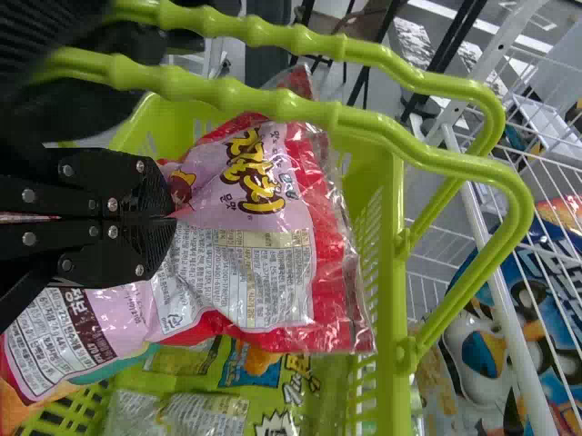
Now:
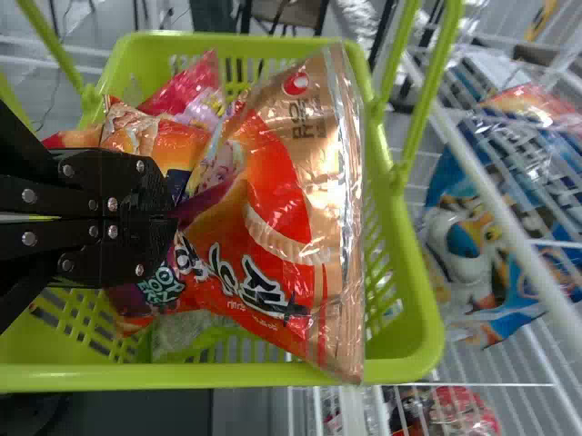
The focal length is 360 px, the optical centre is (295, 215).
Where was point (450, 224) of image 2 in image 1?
[470, 330]
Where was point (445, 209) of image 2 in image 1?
[468, 312]
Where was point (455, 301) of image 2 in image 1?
[460, 418]
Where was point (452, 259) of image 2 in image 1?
[465, 370]
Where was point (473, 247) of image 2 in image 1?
[491, 366]
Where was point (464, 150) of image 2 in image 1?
[502, 299]
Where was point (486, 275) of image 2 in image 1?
[500, 404]
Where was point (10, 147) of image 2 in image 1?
on the gripper
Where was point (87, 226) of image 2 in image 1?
on the gripper
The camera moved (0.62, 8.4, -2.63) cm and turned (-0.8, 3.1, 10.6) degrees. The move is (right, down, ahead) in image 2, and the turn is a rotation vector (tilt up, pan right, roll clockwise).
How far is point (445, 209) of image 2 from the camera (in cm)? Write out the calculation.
Match in image 1: (468, 312)
Lens distortion: small
With the camera's turn undone = (468, 312) rotated by (0.8, -3.1, -10.6) degrees = (458, 274)
Disparity in y = 274 - 209 = 65 px
Pixels from centre = 274 - 215 = 59 px
Depth = (focal length * move down - pixels from centre * move ahead) / disparity = (360 * 8.4 - 59 * (-2.63)) / 65 = (3024 - (-155.17)) / 65 = 3179.17 / 65 = 48.9 cm
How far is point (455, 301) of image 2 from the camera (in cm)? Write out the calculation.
Match in image 1: (460, 418)
Lens distortion: small
With the camera's turn undone = (460, 418) rotated by (0.8, -3.1, -10.6) degrees = (469, 376)
Disparity in y = 376 - 301 = 75 px
Pixels from centre = 376 - 215 = 161 px
Depth = (focal length * move down - pixels from centre * move ahead) / disparity = (360 * 8.4 - 161 * (-2.63)) / 75 = (3024 - (-423.43)) / 75 = 3447.43 / 75 = 46.0 cm
